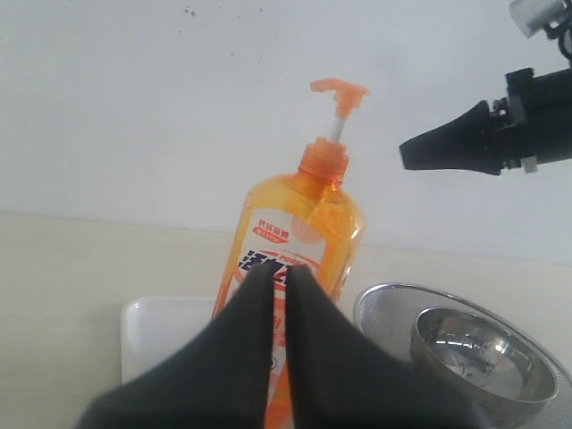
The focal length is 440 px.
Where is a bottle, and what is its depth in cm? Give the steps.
Position in the image: (298, 218)
Endpoints: (236, 231), (349, 269)
Size in the image = √((349 - 236)² + (269 - 231)²) = 119 px
True size ≈ 8.6 cm
Distance from the camera = focal length · true size / size in the image = 440 · 8.6 / 119 = 31.8 cm
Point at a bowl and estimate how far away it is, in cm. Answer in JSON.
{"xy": [474, 353], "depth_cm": 47.4}
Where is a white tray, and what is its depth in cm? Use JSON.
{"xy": [157, 323], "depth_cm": 44.8}
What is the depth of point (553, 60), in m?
0.690
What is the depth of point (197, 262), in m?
0.580
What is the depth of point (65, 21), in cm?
48.9
